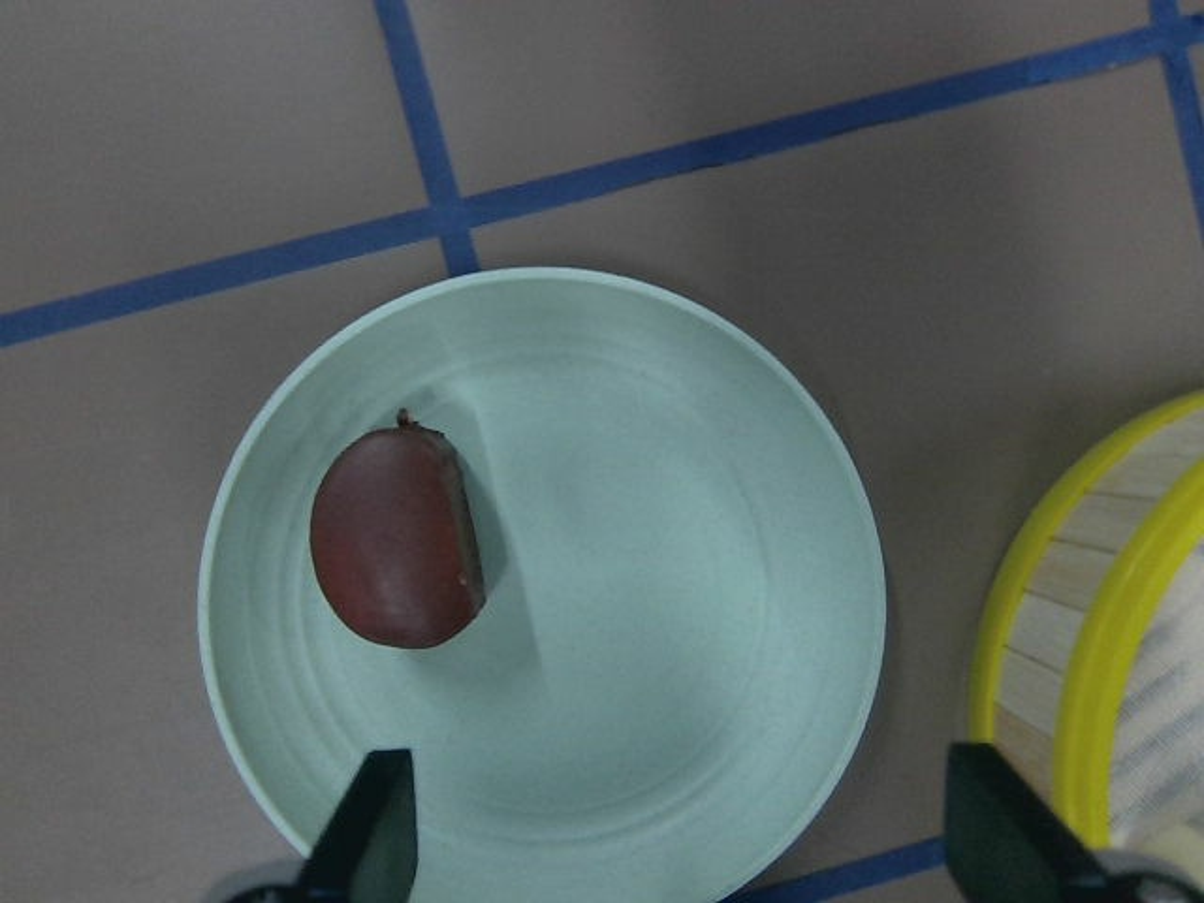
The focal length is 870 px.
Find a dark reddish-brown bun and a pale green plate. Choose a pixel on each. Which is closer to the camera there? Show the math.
Dark reddish-brown bun: pixel (396, 559), depth ~ 23.3 cm
Pale green plate: pixel (715, 565), depth ~ 27.6 cm
Comparison: 23.3 < 27.6
Answer: dark reddish-brown bun
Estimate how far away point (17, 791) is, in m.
0.270
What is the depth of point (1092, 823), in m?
0.217
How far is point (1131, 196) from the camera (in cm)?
28.4
